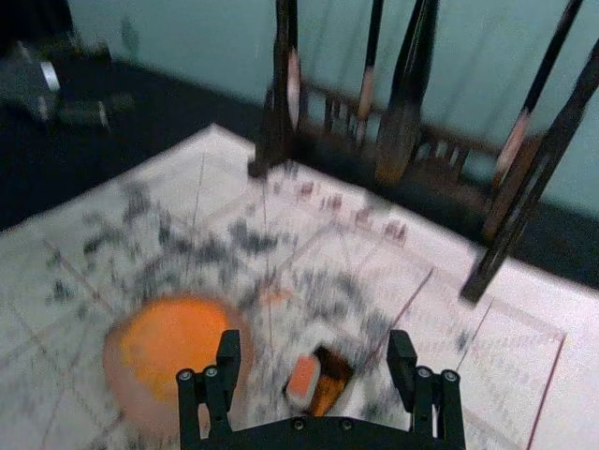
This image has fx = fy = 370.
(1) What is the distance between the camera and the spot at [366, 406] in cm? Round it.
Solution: approximately 23 cm
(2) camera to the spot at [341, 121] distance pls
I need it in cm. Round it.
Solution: approximately 35 cm
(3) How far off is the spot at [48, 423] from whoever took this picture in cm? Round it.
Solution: approximately 23 cm
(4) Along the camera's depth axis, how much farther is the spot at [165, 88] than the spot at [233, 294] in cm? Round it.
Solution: approximately 31 cm
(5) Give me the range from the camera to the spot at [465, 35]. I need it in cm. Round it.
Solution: approximately 35 cm
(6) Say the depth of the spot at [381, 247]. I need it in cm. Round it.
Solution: approximately 33 cm
